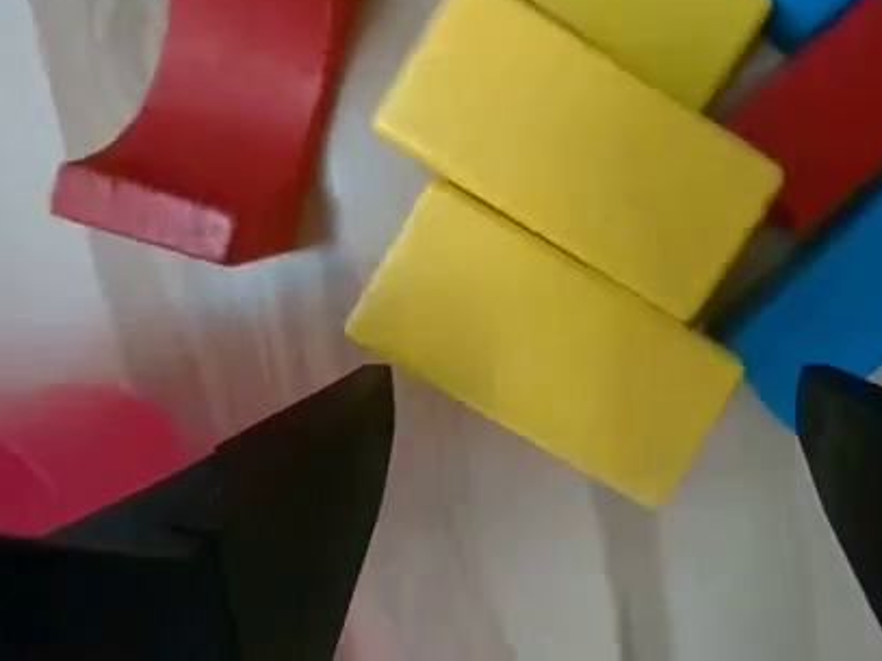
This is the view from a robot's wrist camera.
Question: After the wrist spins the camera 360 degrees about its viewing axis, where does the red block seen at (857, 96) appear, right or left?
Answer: right

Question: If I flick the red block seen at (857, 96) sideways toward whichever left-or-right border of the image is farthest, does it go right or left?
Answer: left

